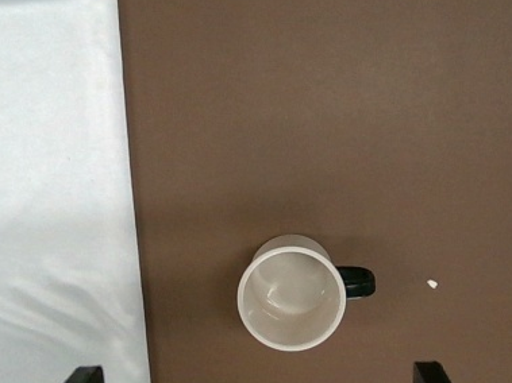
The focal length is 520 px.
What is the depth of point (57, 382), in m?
0.552
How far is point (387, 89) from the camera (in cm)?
53.2
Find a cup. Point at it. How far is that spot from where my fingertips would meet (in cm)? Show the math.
Where the fingertips would meet: pixel (260, 371), depth ≈ 16.4 cm
Cup: pixel (293, 293), depth ≈ 54.3 cm
Forward = object depth − fingertip depth = 54.3 − 16.4 = 37.9 cm
Right of the fingertips ≈ 1.0 cm
Down from the fingertips ≈ 5.6 cm
Distance = √(forward² + right² + down²) = √(37.9² + 1.0² + 5.6²) = 38.3 cm
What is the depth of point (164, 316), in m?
0.550
